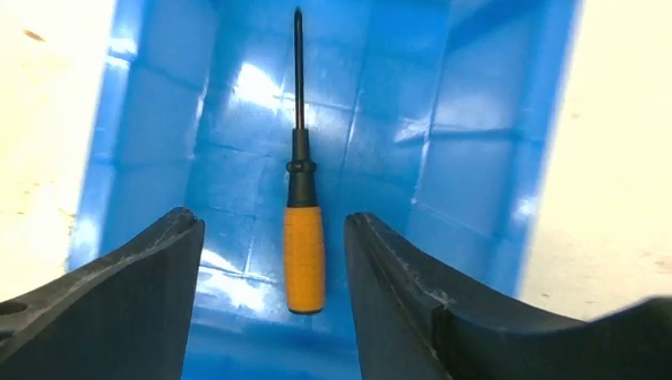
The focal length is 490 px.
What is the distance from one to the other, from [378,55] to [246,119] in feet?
0.26

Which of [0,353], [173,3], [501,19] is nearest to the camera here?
[0,353]

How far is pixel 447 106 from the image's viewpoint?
0.26 m

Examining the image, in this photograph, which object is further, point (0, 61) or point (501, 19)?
point (0, 61)

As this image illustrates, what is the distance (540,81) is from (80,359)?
0.16 m

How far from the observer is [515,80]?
7.09 inches

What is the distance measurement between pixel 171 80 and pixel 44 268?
0.489ft

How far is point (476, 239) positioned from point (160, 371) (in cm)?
12.4

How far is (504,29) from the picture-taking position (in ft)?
0.65

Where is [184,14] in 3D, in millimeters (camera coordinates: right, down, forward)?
(-65, -75, 200)

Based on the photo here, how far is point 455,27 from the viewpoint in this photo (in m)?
0.26

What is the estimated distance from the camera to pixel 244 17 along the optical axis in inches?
10.28

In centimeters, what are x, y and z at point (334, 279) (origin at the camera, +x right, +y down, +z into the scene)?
(-0.2, 5.0, 27.9)

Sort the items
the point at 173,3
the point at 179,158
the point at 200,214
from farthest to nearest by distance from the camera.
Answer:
1. the point at 200,214
2. the point at 179,158
3. the point at 173,3

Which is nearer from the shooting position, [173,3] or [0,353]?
[0,353]

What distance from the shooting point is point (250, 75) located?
265mm

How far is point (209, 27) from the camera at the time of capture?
24.5cm

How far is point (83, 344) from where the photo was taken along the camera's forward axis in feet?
0.21

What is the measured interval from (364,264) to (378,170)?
0.495ft

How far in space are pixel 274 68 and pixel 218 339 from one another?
15.1cm

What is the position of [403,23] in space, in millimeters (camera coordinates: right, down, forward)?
(36, -91, 268)

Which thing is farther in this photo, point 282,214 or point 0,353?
point 282,214

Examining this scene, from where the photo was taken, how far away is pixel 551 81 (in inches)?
6.59
